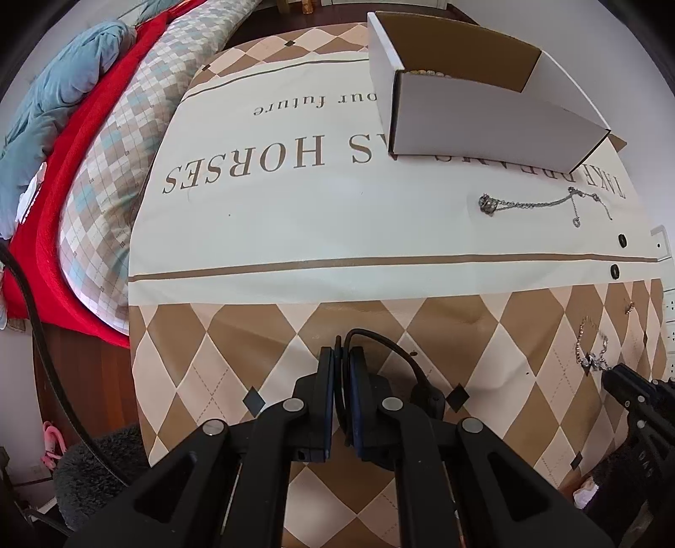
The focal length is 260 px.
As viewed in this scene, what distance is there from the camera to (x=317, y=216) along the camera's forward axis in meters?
0.155

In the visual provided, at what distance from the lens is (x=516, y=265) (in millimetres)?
138

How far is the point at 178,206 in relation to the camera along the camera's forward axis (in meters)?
0.168

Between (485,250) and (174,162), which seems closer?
(485,250)

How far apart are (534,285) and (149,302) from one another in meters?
0.271

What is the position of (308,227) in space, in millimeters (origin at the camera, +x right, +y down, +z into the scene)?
(-19, -35, 154)

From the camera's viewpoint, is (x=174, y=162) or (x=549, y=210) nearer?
(x=549, y=210)

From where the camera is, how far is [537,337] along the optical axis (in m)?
0.128

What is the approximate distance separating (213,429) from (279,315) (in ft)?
0.282

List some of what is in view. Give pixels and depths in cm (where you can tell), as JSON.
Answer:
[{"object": "red blanket", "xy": [50, 202]}, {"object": "box", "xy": [484, 117], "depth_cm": 11.5}]

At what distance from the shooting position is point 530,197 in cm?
14.7

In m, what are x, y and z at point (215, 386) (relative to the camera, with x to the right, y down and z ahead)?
(-0.077, 0.062, 0.139)

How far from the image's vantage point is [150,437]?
5.26 inches

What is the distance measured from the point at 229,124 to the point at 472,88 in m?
0.194

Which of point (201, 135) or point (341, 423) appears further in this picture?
point (201, 135)

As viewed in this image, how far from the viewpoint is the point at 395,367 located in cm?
13.4

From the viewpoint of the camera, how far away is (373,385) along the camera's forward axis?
96mm

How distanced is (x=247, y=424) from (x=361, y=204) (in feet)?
0.438
